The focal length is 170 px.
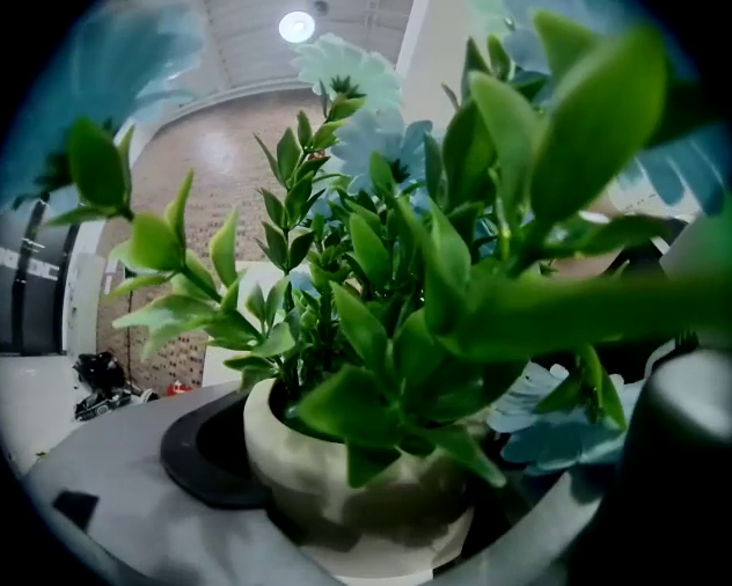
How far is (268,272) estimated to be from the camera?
1.49 metres

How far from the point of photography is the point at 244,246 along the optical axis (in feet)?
5.13

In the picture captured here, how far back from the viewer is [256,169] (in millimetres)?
1714

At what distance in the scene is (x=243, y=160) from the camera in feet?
5.63

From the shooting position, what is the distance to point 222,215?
5.175 ft

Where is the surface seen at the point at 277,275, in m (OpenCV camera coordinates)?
(-0.802, -0.162, 1.494)

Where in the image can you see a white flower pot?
(351, 493)

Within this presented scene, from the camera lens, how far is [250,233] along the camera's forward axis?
1.59 m

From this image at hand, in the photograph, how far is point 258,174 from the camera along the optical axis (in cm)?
170.7

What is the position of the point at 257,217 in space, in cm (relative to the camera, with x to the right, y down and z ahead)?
(-115.9, -81.0, 162.7)

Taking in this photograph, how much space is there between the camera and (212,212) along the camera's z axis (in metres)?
1.56
